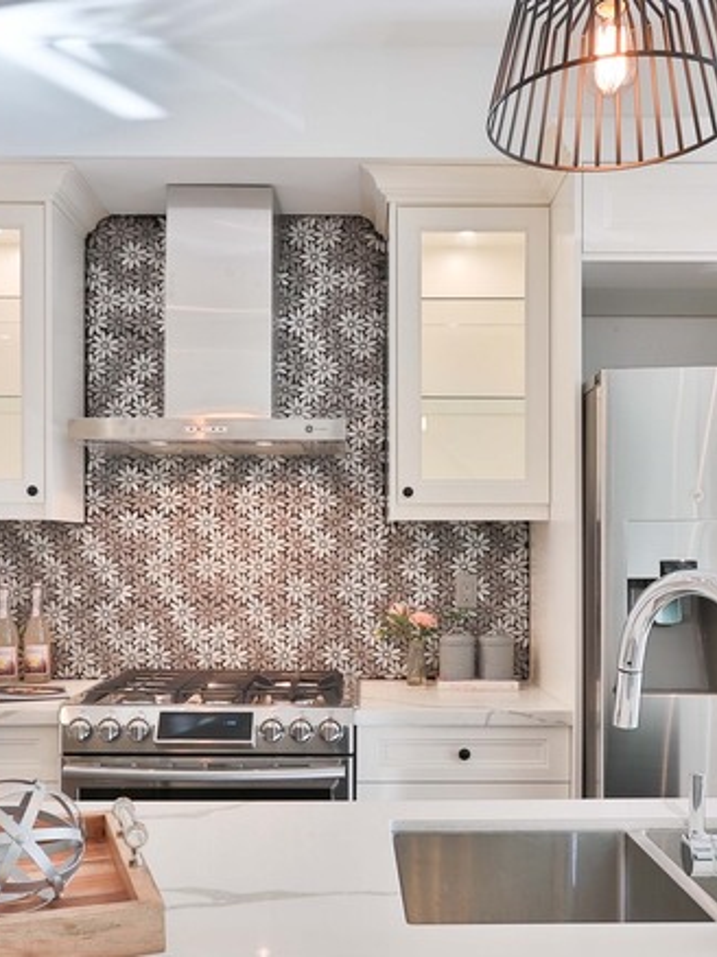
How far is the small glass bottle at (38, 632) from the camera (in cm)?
324.0
